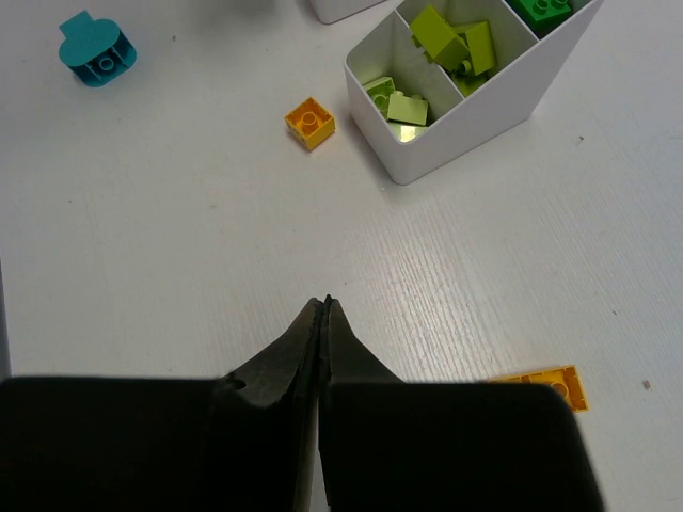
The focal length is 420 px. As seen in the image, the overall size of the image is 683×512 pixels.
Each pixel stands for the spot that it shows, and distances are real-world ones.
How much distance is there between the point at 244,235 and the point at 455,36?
0.223 metres

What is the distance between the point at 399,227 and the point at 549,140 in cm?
15.5

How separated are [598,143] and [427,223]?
6.57 inches

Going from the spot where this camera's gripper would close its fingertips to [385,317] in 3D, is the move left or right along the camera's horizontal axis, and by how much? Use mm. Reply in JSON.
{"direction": "right", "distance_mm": 42}

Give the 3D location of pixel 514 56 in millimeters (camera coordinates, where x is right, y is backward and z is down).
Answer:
(119, -285, -142)

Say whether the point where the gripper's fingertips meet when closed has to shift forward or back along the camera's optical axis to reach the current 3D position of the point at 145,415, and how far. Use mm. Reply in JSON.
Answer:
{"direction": "back", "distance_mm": 117}

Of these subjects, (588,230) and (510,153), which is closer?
(588,230)

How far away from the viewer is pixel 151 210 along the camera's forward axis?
381 mm

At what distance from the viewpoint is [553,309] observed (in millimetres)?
328

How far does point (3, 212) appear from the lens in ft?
1.291

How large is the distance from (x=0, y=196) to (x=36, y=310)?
0.127 m

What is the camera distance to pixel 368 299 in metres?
0.342

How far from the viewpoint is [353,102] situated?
1.163 feet

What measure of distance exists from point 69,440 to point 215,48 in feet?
1.534

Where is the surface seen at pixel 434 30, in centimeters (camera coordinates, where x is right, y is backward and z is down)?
(6.2, -27.5, -15.4)

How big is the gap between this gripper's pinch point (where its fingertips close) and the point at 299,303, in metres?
0.200

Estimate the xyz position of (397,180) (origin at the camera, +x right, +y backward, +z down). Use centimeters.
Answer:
(4.8, -35.8, -7.0)

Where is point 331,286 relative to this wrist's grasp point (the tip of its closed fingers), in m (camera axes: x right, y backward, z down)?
(-0.002, -0.198, 0.003)

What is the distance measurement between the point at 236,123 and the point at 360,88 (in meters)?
0.140

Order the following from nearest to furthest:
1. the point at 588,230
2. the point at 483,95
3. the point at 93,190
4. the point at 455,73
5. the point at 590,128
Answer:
the point at 483,95 < the point at 455,73 < the point at 588,230 < the point at 590,128 < the point at 93,190

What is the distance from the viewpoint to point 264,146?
0.388 m

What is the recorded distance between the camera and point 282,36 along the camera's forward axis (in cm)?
41.9

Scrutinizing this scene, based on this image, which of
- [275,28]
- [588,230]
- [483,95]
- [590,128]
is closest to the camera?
[483,95]

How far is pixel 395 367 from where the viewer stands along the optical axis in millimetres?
326

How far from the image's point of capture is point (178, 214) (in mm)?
377

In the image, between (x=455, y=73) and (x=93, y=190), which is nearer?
(x=455, y=73)
